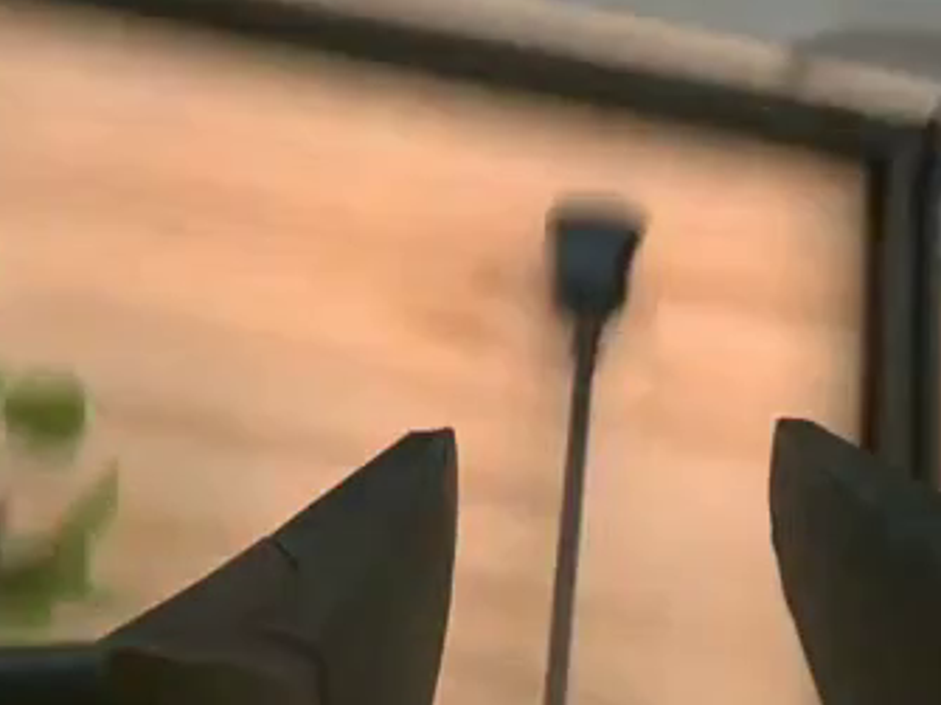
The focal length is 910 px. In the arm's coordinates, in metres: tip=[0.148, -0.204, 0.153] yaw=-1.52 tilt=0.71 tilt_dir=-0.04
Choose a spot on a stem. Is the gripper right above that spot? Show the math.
Stem: at (568, 551)
Going straight down, the gripper lands at: (527, 562)
Gap right in the picture ≈ 0.012 m
Gap up in the picture ≈ 0.002 m
Picture right, in the arm's axes = (cos(yaw), sin(yaw)) = (cos(-1.52), sin(-1.52)) = (0.051, -0.999)
Picture up, in the arm's axes = (-sin(yaw), cos(yaw)) = (0.999, 0.051)
Move = gap right × picture right + gap up × picture up = 0.012 × (0.051, -0.999) + 0.002 × (0.999, 0.051) = (0.003, -0.012) m
New position = tip + move = (0.148, -0.204) + (0.003, -0.012) = (0.151, -0.216) m
Distance to move = √(0.003² + (-0.012)²) = 0.012 m
Lined up (within 0.02 m)? 0.012 < 0.02, so yes
